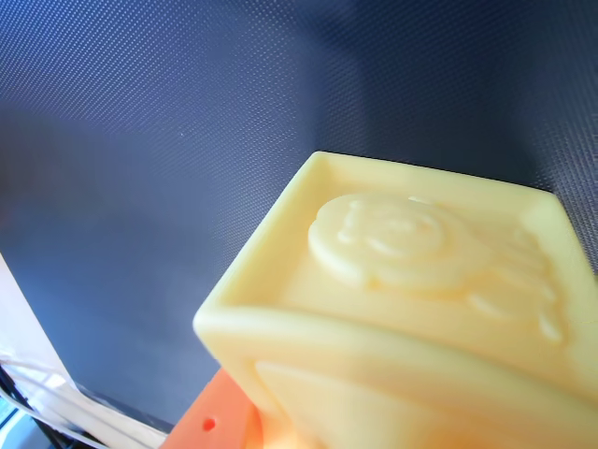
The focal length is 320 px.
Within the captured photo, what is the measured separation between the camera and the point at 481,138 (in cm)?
13.0

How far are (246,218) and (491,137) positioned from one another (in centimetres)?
12.3

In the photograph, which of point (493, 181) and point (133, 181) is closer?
point (493, 181)

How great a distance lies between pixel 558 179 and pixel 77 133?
241 millimetres

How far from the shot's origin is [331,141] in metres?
0.147

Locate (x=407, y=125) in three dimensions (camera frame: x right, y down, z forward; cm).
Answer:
(4.6, -4.3, 13.5)

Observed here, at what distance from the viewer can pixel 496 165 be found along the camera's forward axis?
5.25 inches

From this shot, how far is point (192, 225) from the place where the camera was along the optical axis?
0.199 m

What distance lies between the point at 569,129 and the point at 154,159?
19.0cm

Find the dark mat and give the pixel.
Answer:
[188,140]

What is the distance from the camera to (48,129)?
0.191 meters

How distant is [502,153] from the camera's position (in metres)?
0.131

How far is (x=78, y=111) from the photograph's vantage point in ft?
0.584

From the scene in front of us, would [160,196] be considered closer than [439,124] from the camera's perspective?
No

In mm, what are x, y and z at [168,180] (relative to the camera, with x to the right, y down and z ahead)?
(-73, -28, 185)

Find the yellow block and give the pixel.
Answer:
(412, 300)

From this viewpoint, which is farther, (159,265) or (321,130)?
(159,265)

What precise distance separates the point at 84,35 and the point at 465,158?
0.603ft

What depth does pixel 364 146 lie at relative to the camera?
0.473 ft
